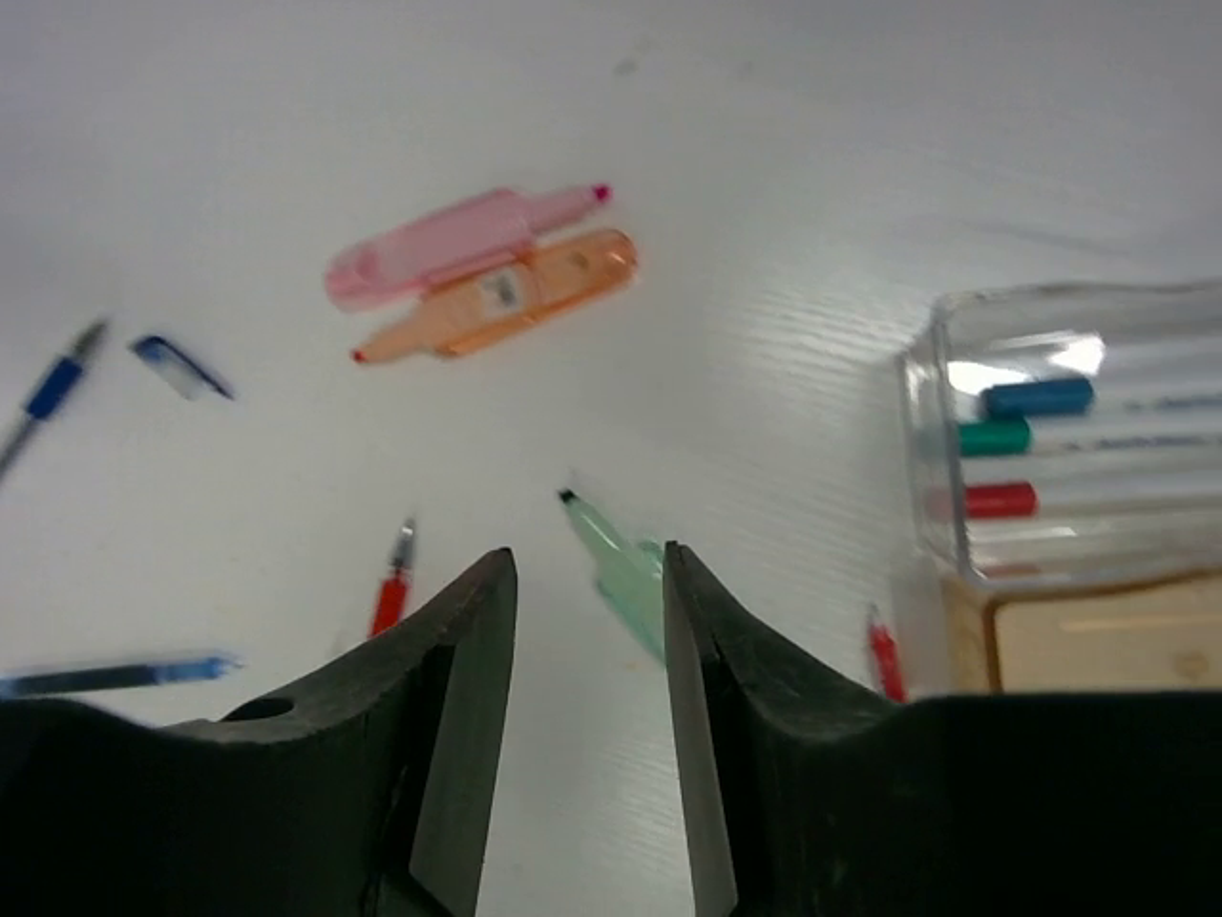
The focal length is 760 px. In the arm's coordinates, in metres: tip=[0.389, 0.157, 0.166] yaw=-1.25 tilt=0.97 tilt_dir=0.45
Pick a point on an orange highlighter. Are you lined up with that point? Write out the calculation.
Orange highlighter: at (482, 310)
Spot straight below the gripper: (671, 546)
Offset right in the picture: about -0.066 m
Offset up in the picture: about 0.088 m
Picture right, in the arm's axes = (cos(yaw), sin(yaw)) = (cos(-1.25), sin(-1.25)) = (0.315, -0.949)
Picture up, in the arm's axes = (-sin(yaw), cos(yaw)) = (0.949, 0.315)
Move = offset right * picture right + offset up * picture up = -0.066 * (0.315, -0.949) + 0.088 * (0.949, 0.315) = (0.063, 0.090) m
New position = tip + move = (0.389, 0.157) + (0.063, 0.090) = (0.452, 0.247) m
Distance to move = sqrt(0.063^2 + 0.090^2) = 0.110 m
Lined up (within 0.02 m)? 0.110 >= 0.02, so no
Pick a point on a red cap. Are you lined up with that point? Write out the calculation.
Red cap: at (990, 501)
Spot straight below the gripper: (671, 546)
Offset right in the picture: about 0.110 m
Offset up in the picture: about 0.014 m
Picture right, in the arm's axes = (cos(yaw), sin(yaw)) = (cos(-1.25), sin(-1.25)) = (0.315, -0.949)
Picture up, in the arm's axes = (-sin(yaw), cos(yaw)) = (0.949, 0.315)
Move = offset right * picture right + offset up * picture up = 0.110 * (0.315, -0.949) + 0.014 * (0.949, 0.315) = (0.048, -0.100) m
New position = tip + move = (0.389, 0.157) + (0.048, -0.100) = (0.437, 0.057) m
Distance to move = sqrt(0.048^2 + (-0.100)^2) = 0.111 m
Lined up (within 0.02 m)? 0.111 >= 0.02, so no
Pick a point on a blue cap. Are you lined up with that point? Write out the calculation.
Blue cap: at (1058, 396)
Spot straight below the gripper: (671, 546)
Offset right in the picture: about 0.133 m
Offset up in the picture: about 0.049 m
Picture right, in the arm's axes = (cos(yaw), sin(yaw)) = (cos(-1.25), sin(-1.25)) = (0.315, -0.949)
Picture up, in the arm's axes = (-sin(yaw), cos(yaw)) = (0.949, 0.315)
Move = offset right * picture right + offset up * picture up = 0.133 * (0.315, -0.949) + 0.049 * (0.949, 0.315) = (0.088, -0.111) m
New position = tip + move = (0.389, 0.157) + (0.088, -0.111) = (0.477, 0.046) m
Distance to move = sqrt(0.088^2 + (-0.111)^2) = 0.142 m
Lined up (within 0.02 m)? 0.142 >= 0.02, so no
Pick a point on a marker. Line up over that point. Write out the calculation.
Marker: at (1177, 428)
Spot straight below the gripper: (671, 546)
Offset right in the picture: about 0.170 m
Offset up in the picture: about 0.037 m
Picture right, in the arm's axes = (cos(yaw), sin(yaw)) = (cos(-1.25), sin(-1.25)) = (0.315, -0.949)
Picture up, in the arm's axes = (-sin(yaw), cos(yaw)) = (0.949, 0.315)
Move = offset right * picture right + offset up * picture up = 0.170 * (0.315, -0.949) + 0.037 * (0.949, 0.315) = (0.089, -0.150) m
New position = tip + move = (0.389, 0.157) + (0.089, -0.150) = (0.478, 0.007) m
Distance to move = sqrt(0.089^2 + (-0.150)^2) = 0.174 m
Lined up before moving (within 0.02 m)? 0.174 >= 0.02, so no
